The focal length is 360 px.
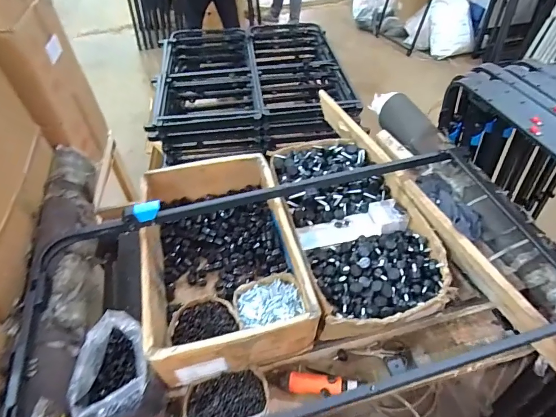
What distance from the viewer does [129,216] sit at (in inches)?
31.83

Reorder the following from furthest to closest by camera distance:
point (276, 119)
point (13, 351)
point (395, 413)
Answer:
point (276, 119) > point (395, 413) > point (13, 351)

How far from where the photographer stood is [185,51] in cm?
240.8

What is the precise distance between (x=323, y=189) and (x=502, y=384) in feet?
3.616

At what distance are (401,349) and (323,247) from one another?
0.991 feet

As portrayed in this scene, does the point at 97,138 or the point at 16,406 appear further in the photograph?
the point at 97,138

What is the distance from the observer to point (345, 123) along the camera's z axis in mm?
1142

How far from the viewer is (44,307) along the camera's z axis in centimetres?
69.5

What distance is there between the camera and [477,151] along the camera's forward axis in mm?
1238

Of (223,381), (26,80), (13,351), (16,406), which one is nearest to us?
(16,406)

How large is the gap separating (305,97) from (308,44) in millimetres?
343

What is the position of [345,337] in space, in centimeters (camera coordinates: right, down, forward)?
(15.7, 29.9, 82.4)

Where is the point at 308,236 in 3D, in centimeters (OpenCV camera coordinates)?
(8.0, 7.4, 94.1)

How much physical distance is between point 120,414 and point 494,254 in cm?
86.1

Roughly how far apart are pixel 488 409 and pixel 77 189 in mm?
1602

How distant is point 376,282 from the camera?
83.6 cm

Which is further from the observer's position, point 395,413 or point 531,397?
point 395,413

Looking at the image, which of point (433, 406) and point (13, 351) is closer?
point (13, 351)

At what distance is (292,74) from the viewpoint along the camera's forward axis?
7.100ft

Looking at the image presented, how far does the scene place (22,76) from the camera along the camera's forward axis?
0.883 meters

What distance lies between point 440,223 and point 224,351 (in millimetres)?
585

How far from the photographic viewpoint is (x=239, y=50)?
2514 millimetres

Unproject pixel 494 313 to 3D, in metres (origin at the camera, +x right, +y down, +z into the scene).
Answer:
(0.563, 0.272, 0.924)
